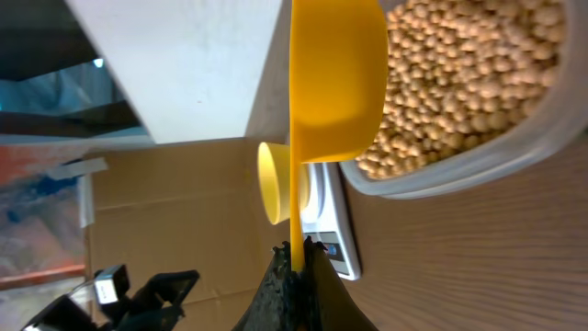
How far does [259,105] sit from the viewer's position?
2.826ft

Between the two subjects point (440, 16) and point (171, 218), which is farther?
point (171, 218)

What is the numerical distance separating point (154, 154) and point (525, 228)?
1207mm

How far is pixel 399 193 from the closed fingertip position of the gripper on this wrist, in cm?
9.2

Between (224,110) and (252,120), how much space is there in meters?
0.10

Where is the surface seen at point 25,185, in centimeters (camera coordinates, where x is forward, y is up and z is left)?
(104.0, -7.5, 93.7)

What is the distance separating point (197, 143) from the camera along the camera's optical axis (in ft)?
4.01

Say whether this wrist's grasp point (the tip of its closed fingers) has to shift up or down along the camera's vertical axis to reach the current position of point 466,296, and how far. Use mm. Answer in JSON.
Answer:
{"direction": "down", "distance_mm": 61}

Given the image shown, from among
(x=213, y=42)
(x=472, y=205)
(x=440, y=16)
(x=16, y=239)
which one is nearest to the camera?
(x=440, y=16)

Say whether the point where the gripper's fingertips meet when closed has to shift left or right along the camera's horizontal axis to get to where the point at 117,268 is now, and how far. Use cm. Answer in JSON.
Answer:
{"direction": "left", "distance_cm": 25.7}

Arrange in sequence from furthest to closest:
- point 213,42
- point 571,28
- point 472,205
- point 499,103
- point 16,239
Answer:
point 16,239, point 213,42, point 472,205, point 499,103, point 571,28

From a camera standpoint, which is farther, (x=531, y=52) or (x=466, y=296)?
(x=466, y=296)

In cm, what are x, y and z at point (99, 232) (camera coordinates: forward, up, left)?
(106.2, -24.5, 68.7)

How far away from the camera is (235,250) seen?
116.3 centimetres

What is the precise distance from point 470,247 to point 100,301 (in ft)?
1.56

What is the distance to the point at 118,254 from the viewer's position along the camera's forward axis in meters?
1.06

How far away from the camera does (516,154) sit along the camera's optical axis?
0.323 ft

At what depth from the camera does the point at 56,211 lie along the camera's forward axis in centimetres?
104.5

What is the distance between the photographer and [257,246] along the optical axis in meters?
1.19

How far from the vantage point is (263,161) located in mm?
468

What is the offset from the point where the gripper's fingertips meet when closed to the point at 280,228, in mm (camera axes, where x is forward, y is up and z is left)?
(672, -131, 26)

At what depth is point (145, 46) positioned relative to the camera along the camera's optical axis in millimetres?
625

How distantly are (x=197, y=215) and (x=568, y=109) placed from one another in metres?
1.18

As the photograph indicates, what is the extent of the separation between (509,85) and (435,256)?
6.33 inches

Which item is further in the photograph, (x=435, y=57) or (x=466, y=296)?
(x=466, y=296)

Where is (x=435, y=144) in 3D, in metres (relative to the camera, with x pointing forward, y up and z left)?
(0.150, 0.010, -0.073)

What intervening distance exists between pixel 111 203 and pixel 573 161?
1.25 meters
